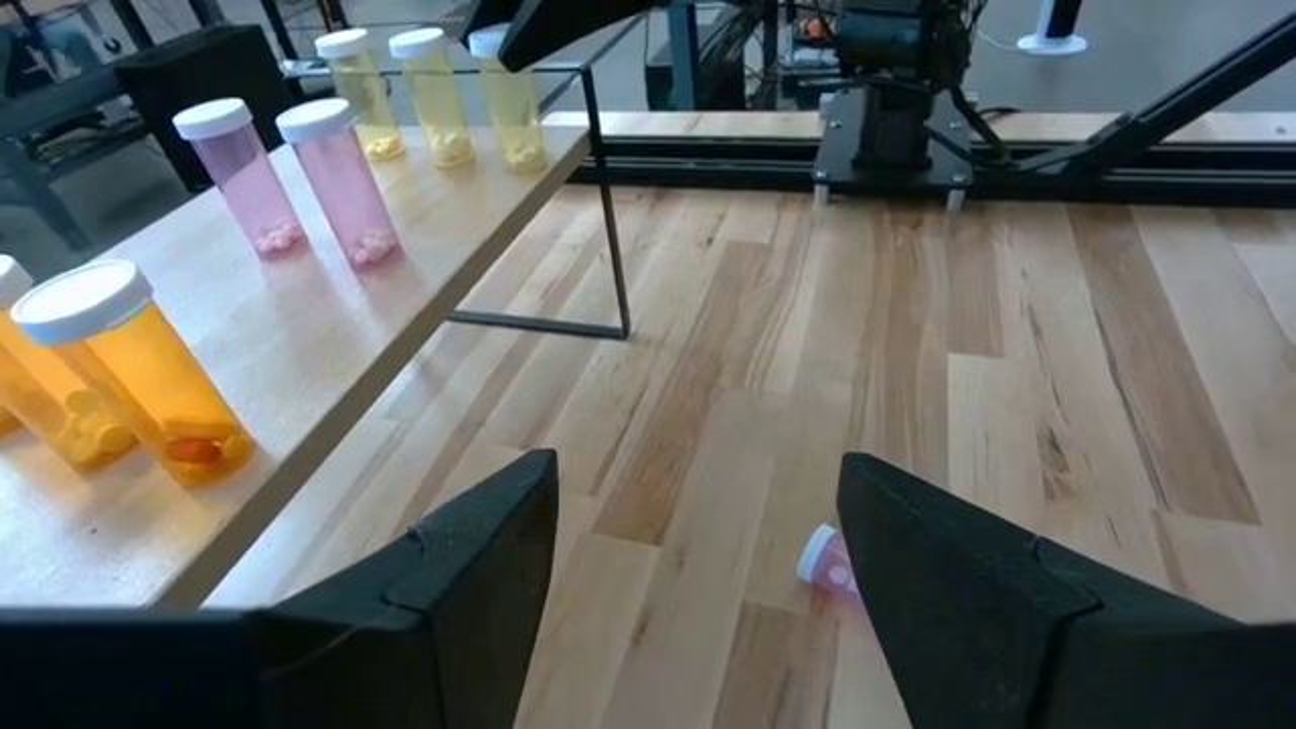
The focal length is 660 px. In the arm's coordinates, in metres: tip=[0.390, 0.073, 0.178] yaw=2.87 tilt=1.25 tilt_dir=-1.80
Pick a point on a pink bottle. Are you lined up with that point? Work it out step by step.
Pink bottle: pixel (213, 122)
Going straight down, the gripper lands: below the image
Offset right in the image: about -0.180 m
Offset up in the image: about 0.185 m
Image right, in the arm's axes = (cos(yaw), sin(yaw)) = (cos(2.87), sin(2.87)) = (-0.963, 0.268)
Image up, in the arm's axes = (-sin(yaw), cos(yaw)) = (-0.268, -0.963)
Move = offset right * image right + offset up * image up = -0.180 * (-0.963, 0.268) + 0.185 * (-0.268, -0.963) = (0.124, -0.226) m
Goal = tip + move = (0.390, 0.073) + (0.124, -0.226) = (0.514, -0.153) m
Length of the move = sqrt(0.124^2 + (-0.226)^2) = 0.258 m
Lined up (within 0.02 m)? 0.258 >= 0.02, so no
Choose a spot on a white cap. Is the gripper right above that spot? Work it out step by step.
White cap: pixel (88, 300)
Going straight down, the gripper lands: below the image
Offset right in the image: about -0.139 m
Offset up in the image: about 0.054 m
Image right, in the arm's axes = (cos(yaw), sin(yaw)) = (cos(2.87), sin(2.87)) = (-0.963, 0.268)
Image up, in the arm's axes = (-sin(yaw), cos(yaw)) = (-0.268, -0.963)
Move = offset right * image right + offset up * image up = -0.139 * (-0.963, 0.268) + 0.054 * (-0.268, -0.963) = (0.119, -0.089) m
Goal = tip + move = (0.390, 0.073) + (0.119, -0.089) = (0.509, -0.016) m
Length of the move = sqrt(0.119^2 + (-0.089)^2) = 0.149 m
Lined up (within 0.02 m)? 0.149 >= 0.02, so no
